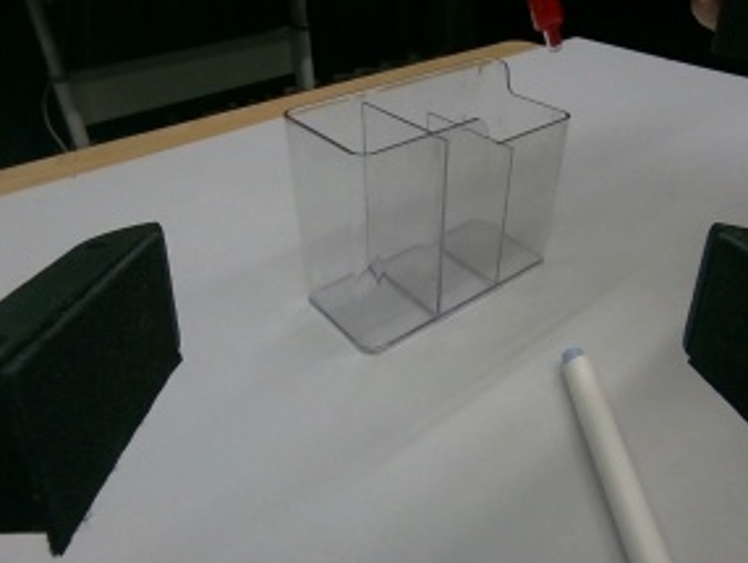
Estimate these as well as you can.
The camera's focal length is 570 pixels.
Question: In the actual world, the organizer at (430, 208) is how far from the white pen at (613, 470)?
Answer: ~0.125 metres

